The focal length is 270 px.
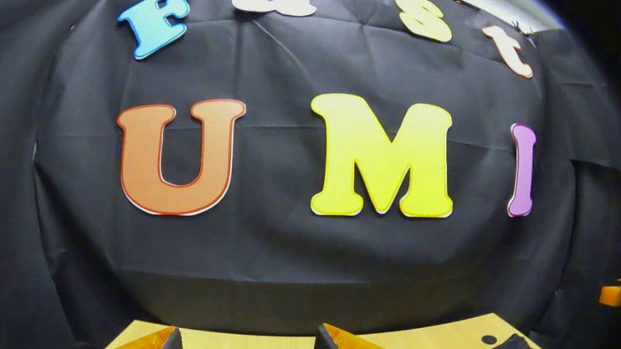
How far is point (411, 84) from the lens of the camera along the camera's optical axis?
584mm

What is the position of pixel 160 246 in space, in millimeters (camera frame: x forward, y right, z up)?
(504, -331, -174)

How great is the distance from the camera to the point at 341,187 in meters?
0.549

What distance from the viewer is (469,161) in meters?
0.572

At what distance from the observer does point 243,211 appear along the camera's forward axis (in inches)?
21.08

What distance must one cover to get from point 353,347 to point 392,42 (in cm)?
71.8

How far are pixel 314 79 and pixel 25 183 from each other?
2.582 feet

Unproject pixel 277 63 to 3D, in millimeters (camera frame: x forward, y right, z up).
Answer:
(583, -62, 301)

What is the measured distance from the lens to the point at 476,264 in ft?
1.853

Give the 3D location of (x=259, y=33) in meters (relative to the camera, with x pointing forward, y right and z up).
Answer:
(0.594, -0.104, 0.420)

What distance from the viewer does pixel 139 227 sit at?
0.507 meters

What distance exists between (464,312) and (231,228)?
0.699 meters

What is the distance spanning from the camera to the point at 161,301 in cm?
49.4

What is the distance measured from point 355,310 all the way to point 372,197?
0.298 metres

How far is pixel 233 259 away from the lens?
0.517 metres

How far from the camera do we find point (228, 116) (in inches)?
22.21

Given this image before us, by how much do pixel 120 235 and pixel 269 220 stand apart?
0.364m

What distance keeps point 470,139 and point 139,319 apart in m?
1.003
